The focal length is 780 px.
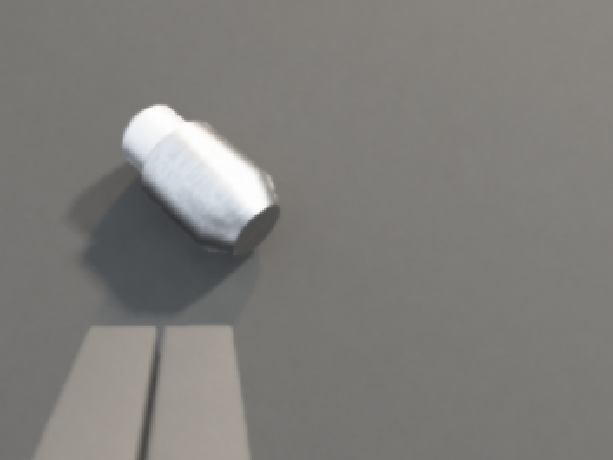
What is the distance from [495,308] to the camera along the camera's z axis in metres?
0.18

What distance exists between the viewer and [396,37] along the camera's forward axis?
8.43 inches

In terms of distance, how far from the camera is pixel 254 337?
183 millimetres

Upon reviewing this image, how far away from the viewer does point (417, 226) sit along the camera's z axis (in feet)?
0.63

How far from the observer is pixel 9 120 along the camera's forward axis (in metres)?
0.21

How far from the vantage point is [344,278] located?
0.615 ft

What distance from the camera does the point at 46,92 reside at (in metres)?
0.22

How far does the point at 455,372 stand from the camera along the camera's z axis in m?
0.18

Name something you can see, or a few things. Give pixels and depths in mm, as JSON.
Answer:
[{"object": "plug", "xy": [202, 181], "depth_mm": 175}]
